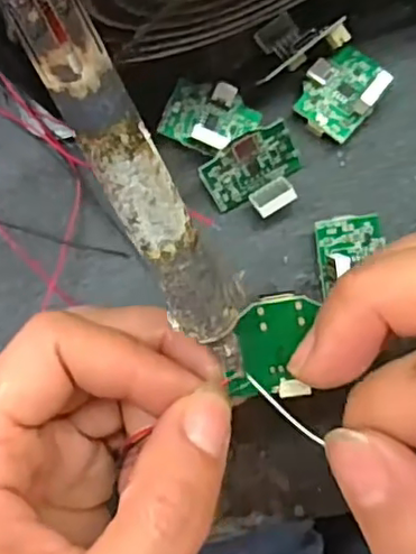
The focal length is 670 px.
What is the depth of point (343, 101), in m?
0.217
